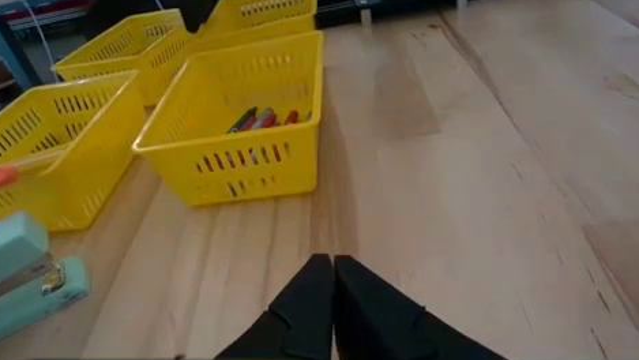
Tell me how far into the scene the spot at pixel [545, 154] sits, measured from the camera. 277 mm
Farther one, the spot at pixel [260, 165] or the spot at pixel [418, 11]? the spot at pixel [418, 11]
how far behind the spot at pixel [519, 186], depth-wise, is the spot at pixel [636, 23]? 140 mm
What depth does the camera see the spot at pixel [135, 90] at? 362 mm
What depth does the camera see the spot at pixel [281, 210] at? 277 mm
